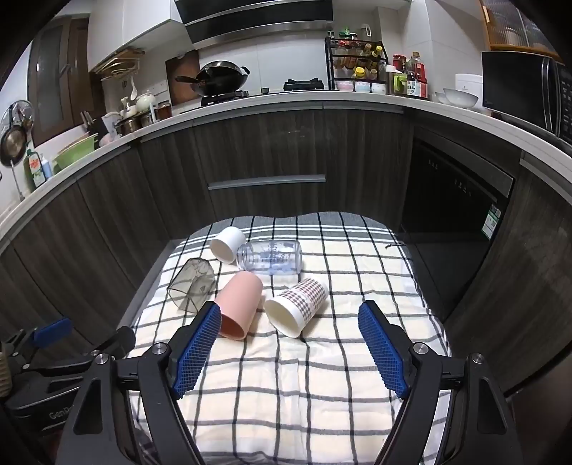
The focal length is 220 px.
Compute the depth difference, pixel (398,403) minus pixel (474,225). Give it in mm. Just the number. -234
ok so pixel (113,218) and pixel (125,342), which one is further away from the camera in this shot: pixel (113,218)
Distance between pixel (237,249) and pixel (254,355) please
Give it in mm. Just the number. 236
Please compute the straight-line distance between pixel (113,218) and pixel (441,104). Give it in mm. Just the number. 1404
